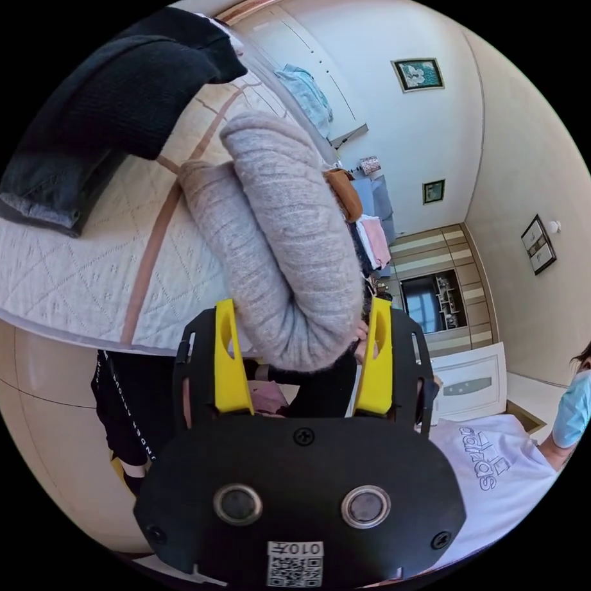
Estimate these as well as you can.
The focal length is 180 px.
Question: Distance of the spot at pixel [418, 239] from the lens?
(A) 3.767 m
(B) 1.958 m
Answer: A

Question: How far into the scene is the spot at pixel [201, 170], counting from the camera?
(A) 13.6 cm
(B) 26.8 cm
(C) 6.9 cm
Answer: A

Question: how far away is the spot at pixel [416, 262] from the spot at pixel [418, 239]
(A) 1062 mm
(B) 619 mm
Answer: B

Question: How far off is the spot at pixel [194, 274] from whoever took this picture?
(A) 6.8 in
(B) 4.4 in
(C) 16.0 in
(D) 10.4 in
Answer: A

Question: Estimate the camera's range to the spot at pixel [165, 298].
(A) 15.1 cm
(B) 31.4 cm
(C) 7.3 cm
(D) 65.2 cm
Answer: A

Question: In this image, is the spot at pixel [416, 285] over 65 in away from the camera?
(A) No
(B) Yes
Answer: B

